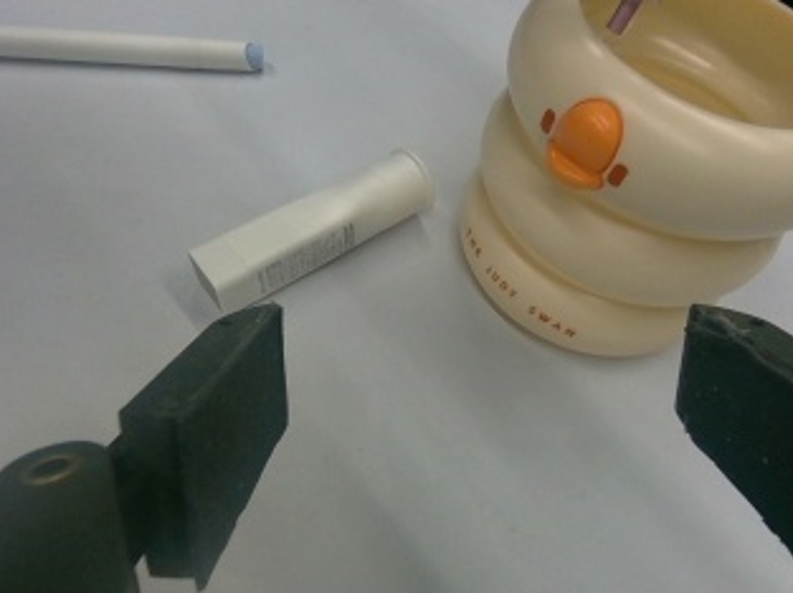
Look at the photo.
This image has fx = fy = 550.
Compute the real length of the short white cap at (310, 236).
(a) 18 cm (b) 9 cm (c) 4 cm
b
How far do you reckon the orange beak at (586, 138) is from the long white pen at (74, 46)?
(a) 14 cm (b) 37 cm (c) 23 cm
c
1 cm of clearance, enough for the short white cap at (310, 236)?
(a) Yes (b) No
b
